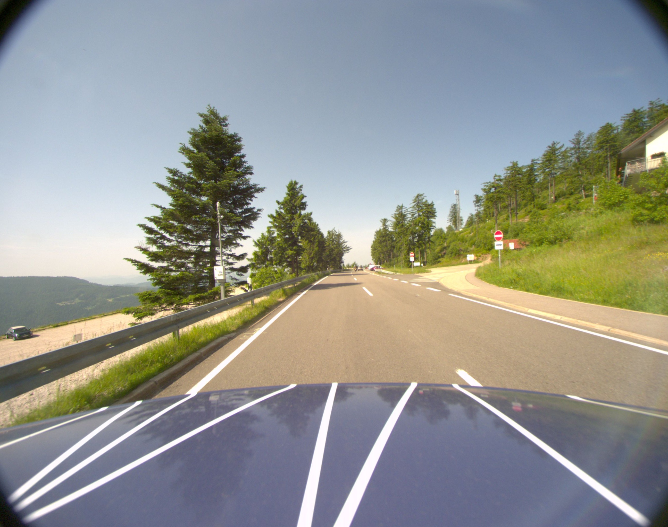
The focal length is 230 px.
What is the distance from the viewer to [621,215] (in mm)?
18576

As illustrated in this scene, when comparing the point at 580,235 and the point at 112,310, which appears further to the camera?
the point at 112,310

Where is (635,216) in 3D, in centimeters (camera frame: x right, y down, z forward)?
(1826, -301, 1426)

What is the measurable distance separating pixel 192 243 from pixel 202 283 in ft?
11.3

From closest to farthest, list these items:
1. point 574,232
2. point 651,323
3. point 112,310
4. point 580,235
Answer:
point 651,323 → point 580,235 → point 574,232 → point 112,310

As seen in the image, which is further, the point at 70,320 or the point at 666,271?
the point at 70,320

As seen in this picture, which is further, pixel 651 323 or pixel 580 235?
pixel 580 235

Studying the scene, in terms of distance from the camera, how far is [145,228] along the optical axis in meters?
11.8

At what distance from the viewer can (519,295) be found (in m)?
9.72

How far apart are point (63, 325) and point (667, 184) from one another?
69030mm

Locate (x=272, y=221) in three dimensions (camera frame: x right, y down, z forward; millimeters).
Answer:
(-9474, -6641, 35269)

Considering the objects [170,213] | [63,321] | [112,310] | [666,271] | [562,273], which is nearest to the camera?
[666,271]

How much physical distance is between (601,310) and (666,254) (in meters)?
7.14

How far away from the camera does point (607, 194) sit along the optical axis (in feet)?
69.0

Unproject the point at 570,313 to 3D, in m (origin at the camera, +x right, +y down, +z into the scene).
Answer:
(6.57, 1.32, 6.56)

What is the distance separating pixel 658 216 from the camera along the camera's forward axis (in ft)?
46.3

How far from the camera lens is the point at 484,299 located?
30.8ft

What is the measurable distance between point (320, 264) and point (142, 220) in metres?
49.2

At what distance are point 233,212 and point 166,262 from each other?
4455 millimetres

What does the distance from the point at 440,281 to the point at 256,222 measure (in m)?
14.2

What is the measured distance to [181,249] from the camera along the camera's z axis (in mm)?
13341

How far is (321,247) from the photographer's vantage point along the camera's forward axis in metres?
52.5

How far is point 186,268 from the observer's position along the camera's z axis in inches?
592
